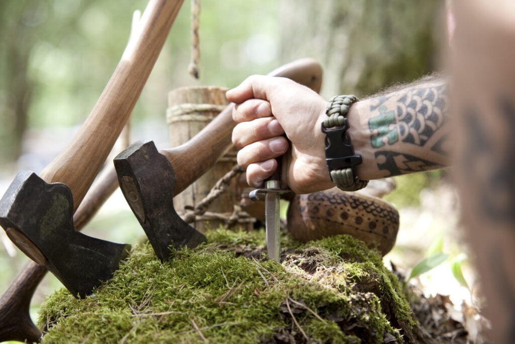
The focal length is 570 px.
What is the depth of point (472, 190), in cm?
37.3
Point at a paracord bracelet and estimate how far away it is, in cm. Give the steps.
Pixel: (341, 145)
Endpoints: (335, 95), (346, 190)
Size in the image = √((346 − 335)² + (190 − 95)²) = 96 px
Real size ≈ 9.3 cm
Distance = focal length × real size ÷ size in the image = 570 × 9.3 ÷ 96 = 55.2 cm
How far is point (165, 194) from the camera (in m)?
0.60
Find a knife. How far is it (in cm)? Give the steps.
Pixel: (271, 210)
Endpoints: (273, 259), (276, 158)
Size in the image = √((276 − 273)² + (259 − 158)²) = 101 px
Real size ≈ 10.6 cm
Distance = focal length × real size ÷ size in the image = 570 × 10.6 ÷ 101 = 59.8 cm
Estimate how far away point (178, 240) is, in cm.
62.0
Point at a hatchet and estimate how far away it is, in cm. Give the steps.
Pixel: (183, 169)
Endpoints: (135, 214), (310, 58)
Size in the image = √((310 − 135)² + (214 − 58)²) = 234 px
Real size ≈ 24.9 cm
Distance = focal length × real size ÷ size in the image = 570 × 24.9 ÷ 234 = 60.7 cm
